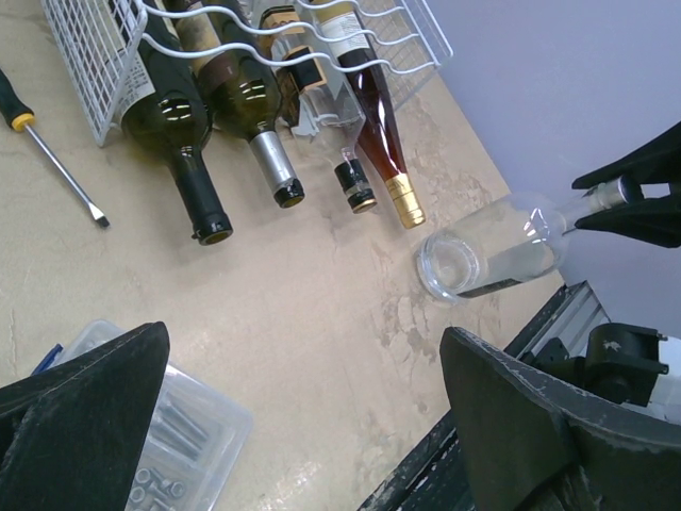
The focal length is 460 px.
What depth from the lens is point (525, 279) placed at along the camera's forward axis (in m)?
0.488

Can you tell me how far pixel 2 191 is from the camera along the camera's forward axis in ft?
1.080

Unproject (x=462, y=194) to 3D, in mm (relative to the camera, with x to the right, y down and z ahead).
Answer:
(187, -94, 714)

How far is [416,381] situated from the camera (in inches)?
19.79

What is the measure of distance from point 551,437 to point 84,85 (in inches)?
16.79

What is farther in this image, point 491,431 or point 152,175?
point 152,175

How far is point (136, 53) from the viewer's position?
0.352 meters

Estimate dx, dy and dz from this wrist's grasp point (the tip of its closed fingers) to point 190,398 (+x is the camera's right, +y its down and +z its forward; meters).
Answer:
(-0.102, 0.084, 0.198)

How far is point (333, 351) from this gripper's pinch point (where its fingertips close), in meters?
0.312

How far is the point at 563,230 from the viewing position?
0.445 metres

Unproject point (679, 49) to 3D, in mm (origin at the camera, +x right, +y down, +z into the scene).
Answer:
(474, -288, 653)

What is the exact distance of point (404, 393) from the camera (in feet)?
1.596

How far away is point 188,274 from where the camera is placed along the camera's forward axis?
1.289 ft

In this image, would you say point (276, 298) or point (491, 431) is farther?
point (276, 298)

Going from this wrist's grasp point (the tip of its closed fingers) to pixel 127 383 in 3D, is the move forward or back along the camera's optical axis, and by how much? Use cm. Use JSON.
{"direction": "back", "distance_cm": 3.2}

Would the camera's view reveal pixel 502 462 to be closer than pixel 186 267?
Yes

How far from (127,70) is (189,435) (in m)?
0.273

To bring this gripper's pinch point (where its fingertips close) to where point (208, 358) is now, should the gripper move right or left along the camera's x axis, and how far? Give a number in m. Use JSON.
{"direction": "left", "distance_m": 0.098}

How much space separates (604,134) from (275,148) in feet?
1.913

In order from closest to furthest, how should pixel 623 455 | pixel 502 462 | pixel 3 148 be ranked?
pixel 623 455, pixel 502 462, pixel 3 148

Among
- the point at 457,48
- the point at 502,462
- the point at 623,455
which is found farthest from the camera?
the point at 457,48

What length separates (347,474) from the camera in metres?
0.408

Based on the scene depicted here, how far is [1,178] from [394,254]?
1.306ft

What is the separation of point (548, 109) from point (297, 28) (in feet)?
1.617

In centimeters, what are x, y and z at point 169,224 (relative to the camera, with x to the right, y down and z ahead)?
(-15.1, -2.8, 40.0)

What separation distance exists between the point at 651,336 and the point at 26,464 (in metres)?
0.609

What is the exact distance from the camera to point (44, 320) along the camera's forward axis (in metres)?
0.314
